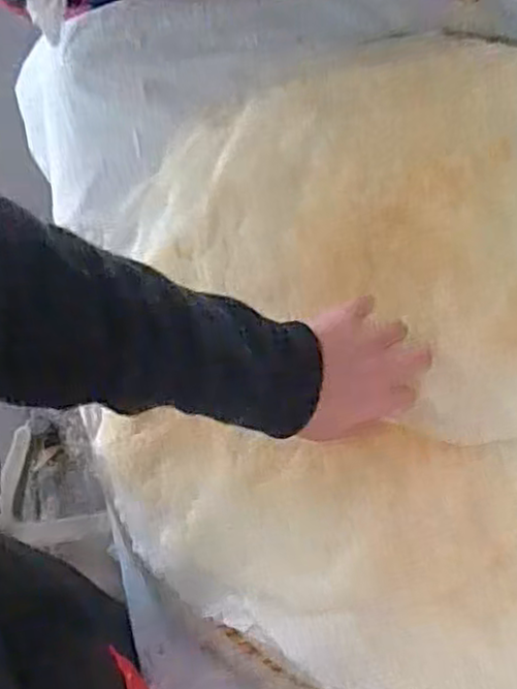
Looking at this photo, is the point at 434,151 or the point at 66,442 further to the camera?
the point at 66,442

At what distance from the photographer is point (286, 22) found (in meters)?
0.751

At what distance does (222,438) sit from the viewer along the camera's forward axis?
0.550 m

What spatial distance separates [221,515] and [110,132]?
1.202 feet

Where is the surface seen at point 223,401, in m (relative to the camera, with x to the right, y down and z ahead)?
(-0.020, 0.036, 0.418)

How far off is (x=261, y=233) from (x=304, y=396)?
204mm

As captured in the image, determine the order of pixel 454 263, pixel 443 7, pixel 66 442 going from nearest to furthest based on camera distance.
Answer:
pixel 454 263 → pixel 443 7 → pixel 66 442

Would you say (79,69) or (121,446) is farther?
(79,69)

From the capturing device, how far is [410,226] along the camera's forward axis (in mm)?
605

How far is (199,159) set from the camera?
25.64 inches

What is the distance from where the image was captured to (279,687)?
49.5cm

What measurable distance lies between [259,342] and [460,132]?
0.317 meters

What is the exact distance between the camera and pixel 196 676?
20.02 inches

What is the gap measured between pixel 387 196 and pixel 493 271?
4.18 inches

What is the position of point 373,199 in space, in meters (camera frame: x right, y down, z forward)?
(0.094, -0.111, 0.613)

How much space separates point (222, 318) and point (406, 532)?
218 mm

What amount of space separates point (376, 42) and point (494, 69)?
0.363 ft

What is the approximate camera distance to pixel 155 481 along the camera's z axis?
547 millimetres

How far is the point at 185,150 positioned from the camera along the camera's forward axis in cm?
66.1

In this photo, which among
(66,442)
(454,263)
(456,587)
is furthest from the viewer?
(66,442)

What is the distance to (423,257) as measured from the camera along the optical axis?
0.593 m

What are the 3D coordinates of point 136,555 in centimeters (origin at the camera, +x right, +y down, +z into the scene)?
(-9.3, 16.2, 52.6)

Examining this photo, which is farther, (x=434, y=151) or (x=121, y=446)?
(x=434, y=151)
